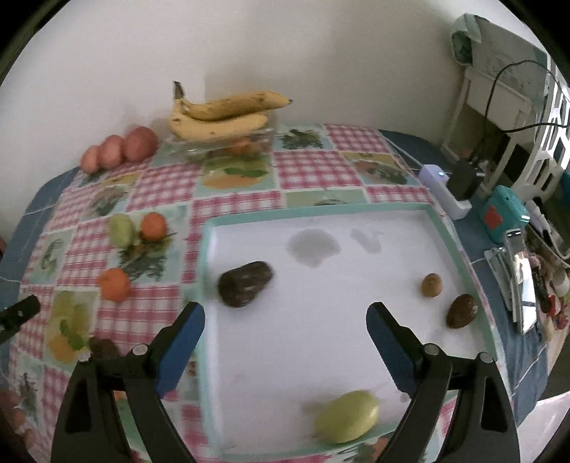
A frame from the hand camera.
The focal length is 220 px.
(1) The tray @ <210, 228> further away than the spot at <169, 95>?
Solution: no
